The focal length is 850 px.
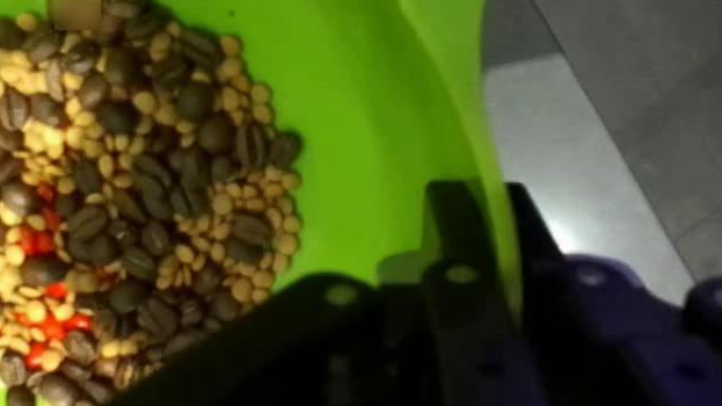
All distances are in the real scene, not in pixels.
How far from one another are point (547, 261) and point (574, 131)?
0.598 feet

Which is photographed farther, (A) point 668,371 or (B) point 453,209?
(B) point 453,209

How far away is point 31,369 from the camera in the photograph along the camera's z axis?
0.242 meters

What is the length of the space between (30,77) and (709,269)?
1.500 m

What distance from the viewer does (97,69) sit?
228mm

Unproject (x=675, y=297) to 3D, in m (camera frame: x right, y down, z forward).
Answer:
(0.122, 0.036, 0.339)

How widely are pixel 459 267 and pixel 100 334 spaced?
144 mm

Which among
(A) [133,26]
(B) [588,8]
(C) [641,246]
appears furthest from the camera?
(B) [588,8]

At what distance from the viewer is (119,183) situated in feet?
0.771

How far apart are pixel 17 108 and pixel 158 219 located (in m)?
0.048

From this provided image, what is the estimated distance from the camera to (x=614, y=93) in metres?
1.409

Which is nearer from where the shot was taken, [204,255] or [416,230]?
[416,230]

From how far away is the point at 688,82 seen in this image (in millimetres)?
1441

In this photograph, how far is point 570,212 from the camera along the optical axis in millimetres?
317

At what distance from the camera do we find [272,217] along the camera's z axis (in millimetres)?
240

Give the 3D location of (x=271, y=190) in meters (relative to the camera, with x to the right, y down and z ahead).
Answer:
(-0.025, -0.004, 0.238)

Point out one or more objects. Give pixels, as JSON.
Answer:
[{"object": "bowl", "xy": [345, 73]}]

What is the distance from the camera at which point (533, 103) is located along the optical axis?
30.3 centimetres
